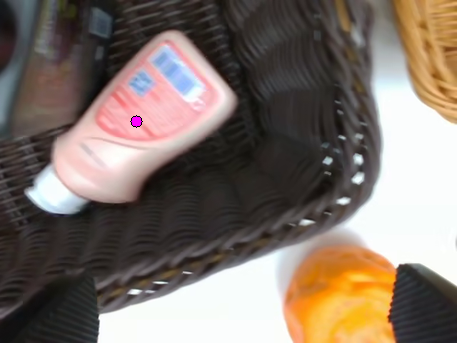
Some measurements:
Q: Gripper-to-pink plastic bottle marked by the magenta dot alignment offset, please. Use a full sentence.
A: Along its own axes, the gripper should go toward the pink plastic bottle marked by the magenta dot by 4.9 centimeters left and 1.8 centimeters up.
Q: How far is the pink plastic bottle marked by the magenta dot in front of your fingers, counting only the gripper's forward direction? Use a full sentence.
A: The axial distance from the jaws to the pink plastic bottle marked by the magenta dot is 9.7 centimeters.
